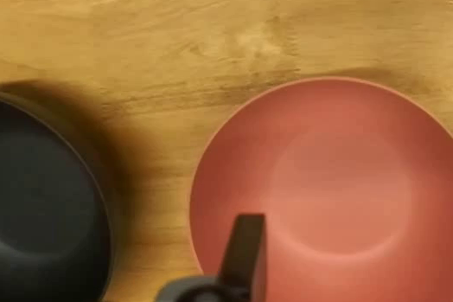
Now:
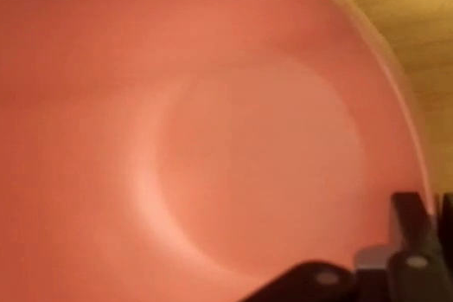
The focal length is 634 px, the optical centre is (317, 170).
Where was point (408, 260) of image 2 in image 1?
on the gripper
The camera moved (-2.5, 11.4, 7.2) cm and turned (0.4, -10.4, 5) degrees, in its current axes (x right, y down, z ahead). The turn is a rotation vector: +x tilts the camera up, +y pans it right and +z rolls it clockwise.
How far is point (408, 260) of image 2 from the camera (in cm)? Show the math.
In image 1: it moves with the camera, so can't triangulate
Depth: about 12.8 cm
